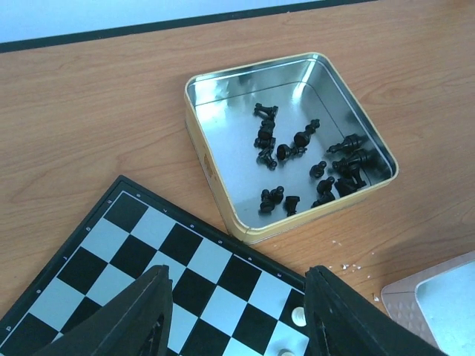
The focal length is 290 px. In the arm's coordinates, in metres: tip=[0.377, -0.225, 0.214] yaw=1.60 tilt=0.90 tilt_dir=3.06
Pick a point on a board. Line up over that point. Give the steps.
Board: at (236, 298)
Where the gripper would land: (211, 309)
Error right in the picture ≈ 0.022 m
Error up in the picture ≈ 0.008 m
Picture right, in the arm's axes = (cos(yaw), sin(yaw)) = (cos(1.60), sin(1.60)) = (-0.029, 1.000)
Picture up, in the arm's axes = (-sin(yaw), cos(yaw)) = (-1.000, -0.029)
Move = error right × picture right + error up × picture up = 0.022 × (-0.029, 1.000) + 0.008 × (-1.000, -0.029) = (-0.009, 0.022) m
Goal = tip + move = (0.377, -0.225) + (-0.009, 0.022) = (0.368, -0.203) m
Length of the move = √((-0.009)² + 0.022²) = 0.024 m
Lined up before the move (within 0.02 m)? 0.024 ≥ 0.02, so no
